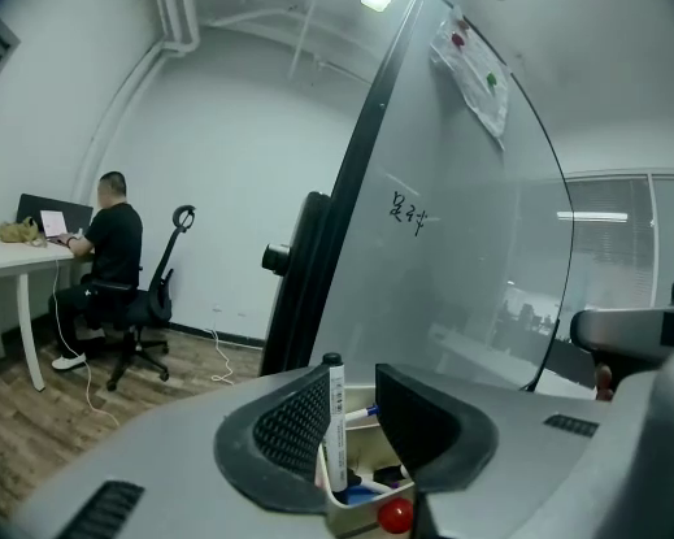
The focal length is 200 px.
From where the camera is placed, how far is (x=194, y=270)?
66.26 inches

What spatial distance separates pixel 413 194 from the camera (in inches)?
7.12

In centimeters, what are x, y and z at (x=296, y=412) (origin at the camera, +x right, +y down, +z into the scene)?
(-1.8, 6.1, 7.3)

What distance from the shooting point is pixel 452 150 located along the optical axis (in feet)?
0.634

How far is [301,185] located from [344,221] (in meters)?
1.975

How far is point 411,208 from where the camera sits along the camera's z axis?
18.1cm

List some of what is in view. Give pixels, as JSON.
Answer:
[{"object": "person", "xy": [109, 242]}, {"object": "small white holder box", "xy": [359, 517]}, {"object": "white whiteboard marker", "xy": [334, 417]}]

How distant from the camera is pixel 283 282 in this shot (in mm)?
143

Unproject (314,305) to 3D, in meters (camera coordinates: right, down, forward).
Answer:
(-0.018, 0.029, 0.154)

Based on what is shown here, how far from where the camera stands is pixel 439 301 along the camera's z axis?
0.705 feet

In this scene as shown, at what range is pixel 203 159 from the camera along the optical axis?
1544 mm

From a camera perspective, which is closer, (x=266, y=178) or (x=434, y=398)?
(x=434, y=398)

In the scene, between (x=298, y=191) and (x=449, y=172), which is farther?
(x=298, y=191)

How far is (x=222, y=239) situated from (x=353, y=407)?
1955mm

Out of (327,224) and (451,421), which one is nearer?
(451,421)

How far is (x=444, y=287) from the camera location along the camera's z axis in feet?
0.703

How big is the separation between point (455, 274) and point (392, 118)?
19.2cm

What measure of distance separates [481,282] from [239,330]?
2.157 m
